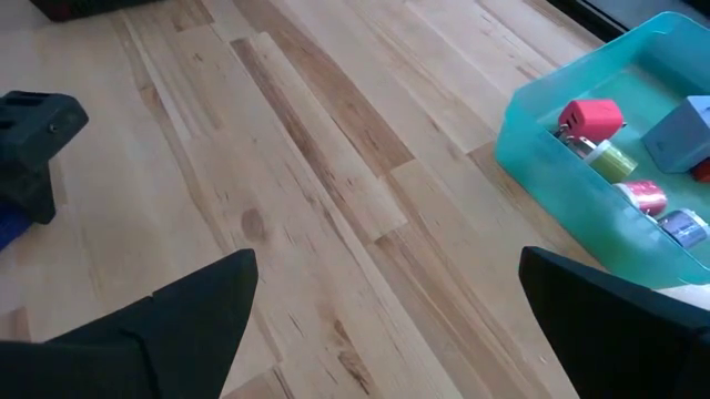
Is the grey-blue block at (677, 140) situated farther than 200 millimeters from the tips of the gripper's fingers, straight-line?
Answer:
yep
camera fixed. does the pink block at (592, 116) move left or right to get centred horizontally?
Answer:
left
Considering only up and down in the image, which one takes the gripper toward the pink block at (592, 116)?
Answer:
up
